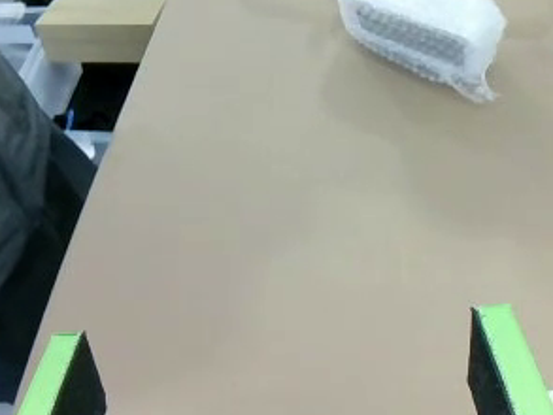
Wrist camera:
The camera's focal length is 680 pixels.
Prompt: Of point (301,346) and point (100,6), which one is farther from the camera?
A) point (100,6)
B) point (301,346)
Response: A

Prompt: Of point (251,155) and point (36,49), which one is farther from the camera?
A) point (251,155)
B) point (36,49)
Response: B

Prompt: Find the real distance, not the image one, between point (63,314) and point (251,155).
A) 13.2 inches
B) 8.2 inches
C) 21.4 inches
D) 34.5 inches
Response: B

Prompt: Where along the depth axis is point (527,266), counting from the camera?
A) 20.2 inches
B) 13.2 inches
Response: A

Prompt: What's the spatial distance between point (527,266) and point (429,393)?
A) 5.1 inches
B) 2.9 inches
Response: A

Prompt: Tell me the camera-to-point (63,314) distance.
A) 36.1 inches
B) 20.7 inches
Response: B

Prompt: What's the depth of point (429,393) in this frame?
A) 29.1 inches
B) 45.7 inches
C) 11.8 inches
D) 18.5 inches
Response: D

